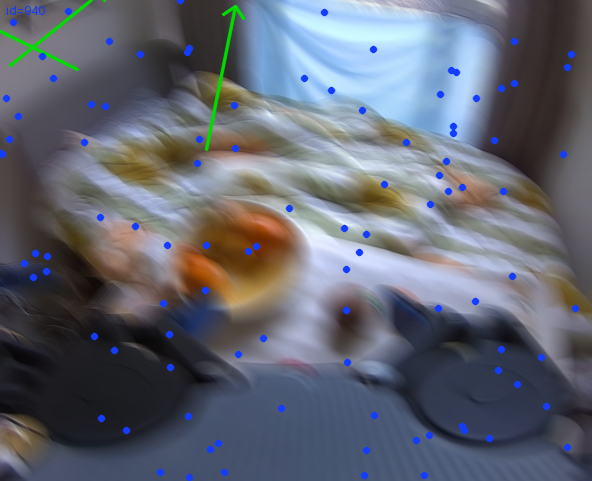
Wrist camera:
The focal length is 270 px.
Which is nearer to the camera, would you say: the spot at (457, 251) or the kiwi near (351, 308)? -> The kiwi near (351, 308).
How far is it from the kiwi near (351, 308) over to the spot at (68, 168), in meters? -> About 1.028 m.
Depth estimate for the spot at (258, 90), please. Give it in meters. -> About 1.513 m.
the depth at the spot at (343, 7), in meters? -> About 1.046 m.
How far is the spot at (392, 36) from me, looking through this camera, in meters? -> About 1.073 m.
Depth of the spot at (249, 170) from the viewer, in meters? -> About 0.800 m.
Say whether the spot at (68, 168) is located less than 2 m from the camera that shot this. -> Yes.
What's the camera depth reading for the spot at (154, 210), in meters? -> About 0.750 m.
